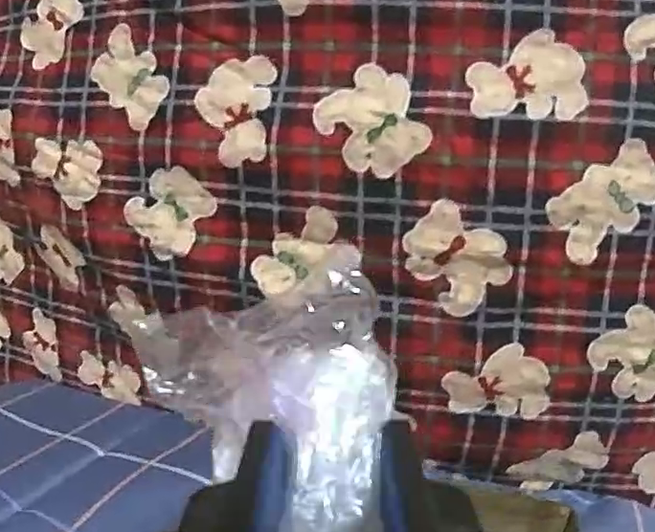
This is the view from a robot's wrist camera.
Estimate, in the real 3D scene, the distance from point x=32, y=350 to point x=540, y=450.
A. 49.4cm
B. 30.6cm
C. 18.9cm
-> A.
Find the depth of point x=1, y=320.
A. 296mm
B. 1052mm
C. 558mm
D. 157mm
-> C.
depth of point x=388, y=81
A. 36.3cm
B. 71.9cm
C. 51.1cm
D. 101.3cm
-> A.
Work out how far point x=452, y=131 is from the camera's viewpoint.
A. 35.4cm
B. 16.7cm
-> A.
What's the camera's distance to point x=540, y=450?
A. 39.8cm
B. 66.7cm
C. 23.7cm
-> A.
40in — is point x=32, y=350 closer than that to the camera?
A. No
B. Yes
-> B.
